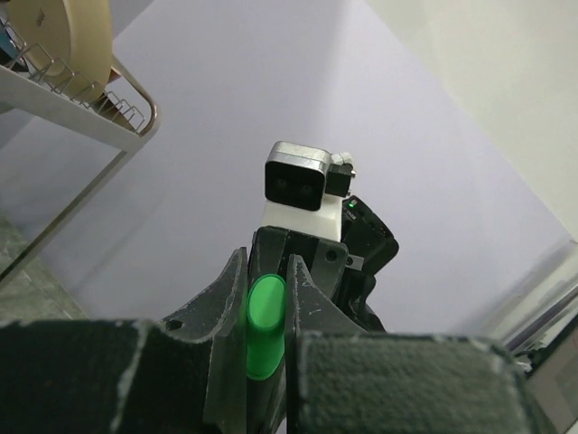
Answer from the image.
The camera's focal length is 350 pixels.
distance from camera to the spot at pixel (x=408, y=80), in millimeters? about 700 millimeters
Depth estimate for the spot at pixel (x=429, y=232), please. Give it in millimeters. about 697 millimeters
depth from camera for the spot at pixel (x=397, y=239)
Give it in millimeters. about 700 millimeters
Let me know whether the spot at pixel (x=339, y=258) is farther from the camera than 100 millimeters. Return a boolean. true
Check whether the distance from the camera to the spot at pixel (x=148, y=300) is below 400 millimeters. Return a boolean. false
